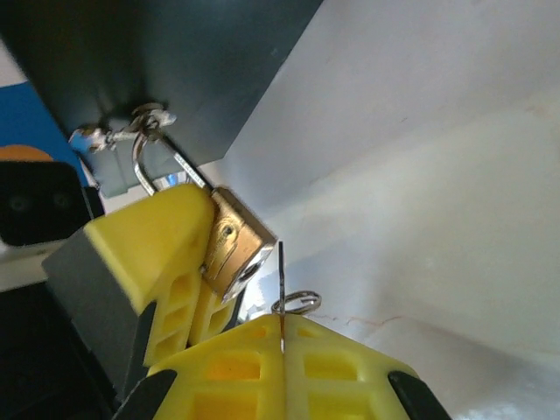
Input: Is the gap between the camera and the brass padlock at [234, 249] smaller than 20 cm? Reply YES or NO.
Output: YES
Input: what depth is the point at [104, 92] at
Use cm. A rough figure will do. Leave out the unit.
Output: 10
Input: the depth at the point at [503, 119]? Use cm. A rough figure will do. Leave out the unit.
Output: 7
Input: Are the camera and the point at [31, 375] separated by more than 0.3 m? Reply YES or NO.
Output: NO
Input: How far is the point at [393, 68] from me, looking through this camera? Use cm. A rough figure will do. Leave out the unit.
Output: 9
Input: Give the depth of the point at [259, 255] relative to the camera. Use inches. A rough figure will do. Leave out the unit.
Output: 4
